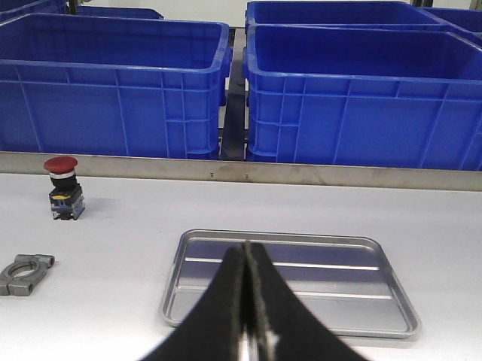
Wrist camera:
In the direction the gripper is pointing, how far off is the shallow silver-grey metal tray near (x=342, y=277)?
23.4 centimetres
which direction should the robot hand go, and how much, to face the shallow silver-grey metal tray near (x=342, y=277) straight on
10.5 centimetres to the right, 17.3 centimetres down
